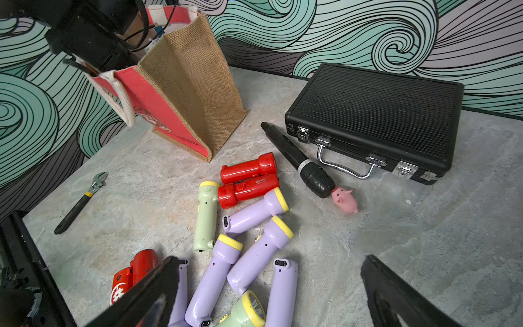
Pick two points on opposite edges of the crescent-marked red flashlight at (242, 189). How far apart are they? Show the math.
Actual span ≈ 12.2 cm
Edge pixels: (218, 199), (277, 177)
Span in the image = √((277 − 218)² + (199 − 177)²) = 63 px
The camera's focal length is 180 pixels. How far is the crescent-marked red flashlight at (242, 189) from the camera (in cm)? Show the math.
Distance = focal length × actual span / span in the image = 180 × 12.2 / 63 = 34.9 cm
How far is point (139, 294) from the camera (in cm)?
7.1
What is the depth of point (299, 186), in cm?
38.0
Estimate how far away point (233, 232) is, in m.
0.34
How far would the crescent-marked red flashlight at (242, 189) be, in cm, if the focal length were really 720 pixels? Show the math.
Distance = focal length × actual span / span in the image = 720 × 12.2 / 63 = 139.4 cm
